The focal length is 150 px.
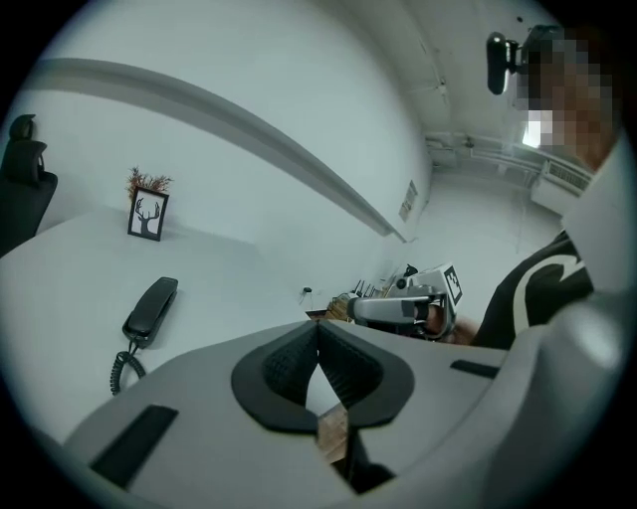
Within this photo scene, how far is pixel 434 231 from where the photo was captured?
2.118 meters

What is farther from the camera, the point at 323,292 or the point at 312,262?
the point at 323,292

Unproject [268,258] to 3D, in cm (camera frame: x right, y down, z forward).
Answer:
(-36.8, 4.5, 107.0)

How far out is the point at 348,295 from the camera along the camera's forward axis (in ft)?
6.209

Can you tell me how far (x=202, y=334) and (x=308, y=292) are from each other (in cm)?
127.7

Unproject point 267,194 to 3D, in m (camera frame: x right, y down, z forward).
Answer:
(-0.322, -0.372, 0.886)

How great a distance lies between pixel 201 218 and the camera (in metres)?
0.702

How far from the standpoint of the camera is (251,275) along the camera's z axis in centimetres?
57.8

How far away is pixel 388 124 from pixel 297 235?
4.516 ft

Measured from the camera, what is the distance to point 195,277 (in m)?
0.389

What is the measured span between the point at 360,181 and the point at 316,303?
1.328m

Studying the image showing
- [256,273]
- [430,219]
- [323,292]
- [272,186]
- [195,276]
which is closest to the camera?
[195,276]

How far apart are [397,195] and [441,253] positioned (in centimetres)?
129.8

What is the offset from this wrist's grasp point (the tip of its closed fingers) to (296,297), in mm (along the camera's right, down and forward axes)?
(-223, 384, 1304)

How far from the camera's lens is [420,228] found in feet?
7.517

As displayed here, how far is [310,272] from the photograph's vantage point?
1.394 m

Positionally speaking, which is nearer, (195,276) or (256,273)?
(195,276)

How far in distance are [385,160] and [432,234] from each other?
5.384 feet

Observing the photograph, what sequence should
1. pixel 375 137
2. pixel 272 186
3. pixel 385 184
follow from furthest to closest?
pixel 385 184 > pixel 375 137 > pixel 272 186

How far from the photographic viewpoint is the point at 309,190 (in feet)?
3.445

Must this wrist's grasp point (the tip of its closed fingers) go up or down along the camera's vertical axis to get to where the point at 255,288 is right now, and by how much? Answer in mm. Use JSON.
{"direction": "down", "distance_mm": 76}

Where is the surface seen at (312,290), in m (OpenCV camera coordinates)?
(-0.064, 0.392, 1.515)

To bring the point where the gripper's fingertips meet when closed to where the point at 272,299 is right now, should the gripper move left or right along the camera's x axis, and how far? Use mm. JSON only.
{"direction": "left", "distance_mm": 166}

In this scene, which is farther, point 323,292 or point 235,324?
point 323,292

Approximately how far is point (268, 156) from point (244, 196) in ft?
0.927

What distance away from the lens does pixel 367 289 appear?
215.6cm

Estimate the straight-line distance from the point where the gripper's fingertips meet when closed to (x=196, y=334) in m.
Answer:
0.306
